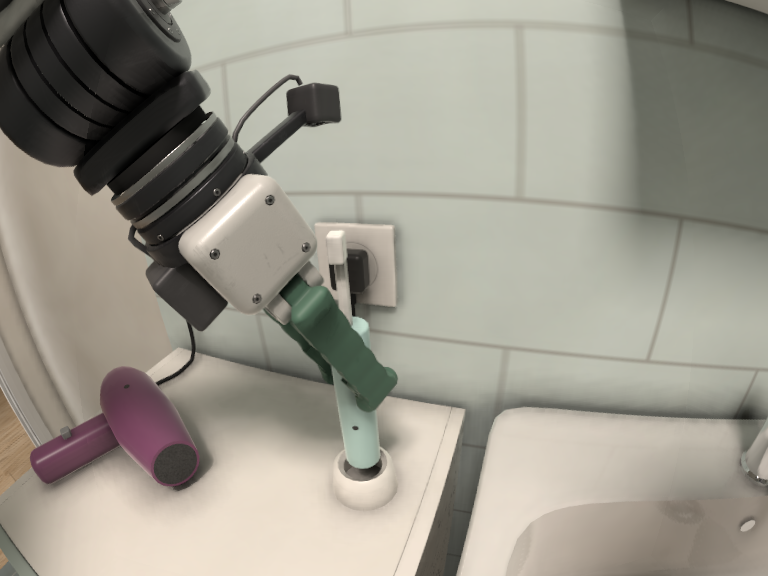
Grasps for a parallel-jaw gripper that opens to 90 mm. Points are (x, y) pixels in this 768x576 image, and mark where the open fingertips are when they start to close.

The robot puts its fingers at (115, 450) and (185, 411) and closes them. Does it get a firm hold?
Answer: Yes

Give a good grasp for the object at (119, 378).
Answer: [[107, 436], [176, 399]]

